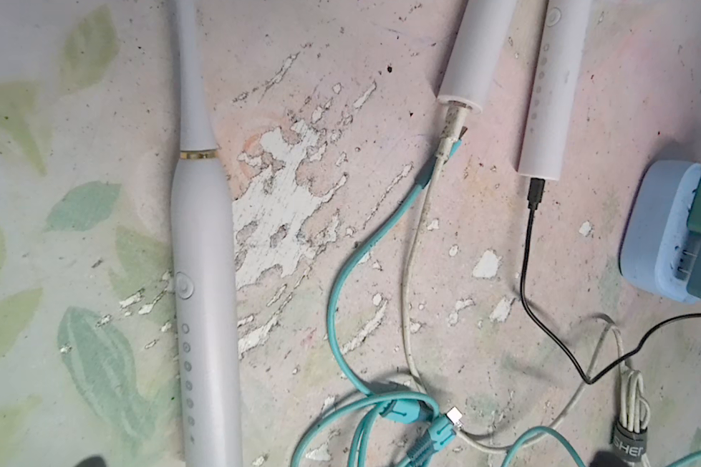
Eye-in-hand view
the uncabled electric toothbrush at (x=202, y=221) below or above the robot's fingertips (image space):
above
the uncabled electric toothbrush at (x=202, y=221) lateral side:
left
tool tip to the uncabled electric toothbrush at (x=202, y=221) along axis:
97mm
